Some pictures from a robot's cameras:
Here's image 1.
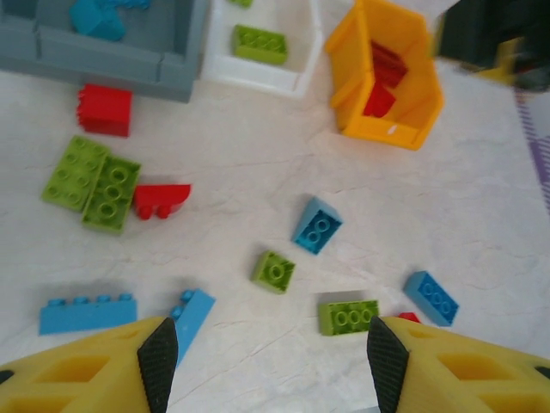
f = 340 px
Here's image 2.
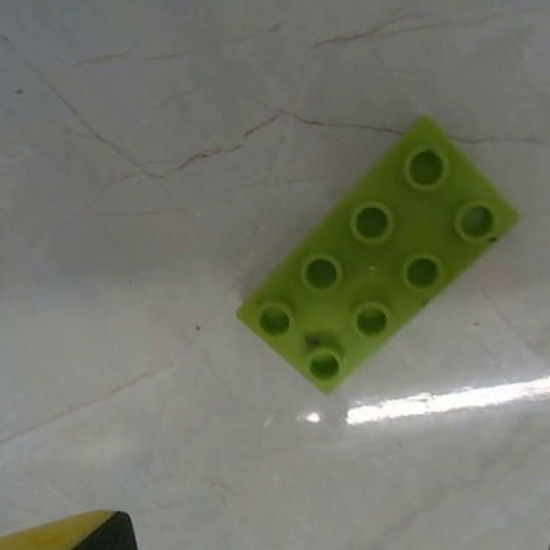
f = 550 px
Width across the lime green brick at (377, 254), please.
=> Approximately 3.0cm
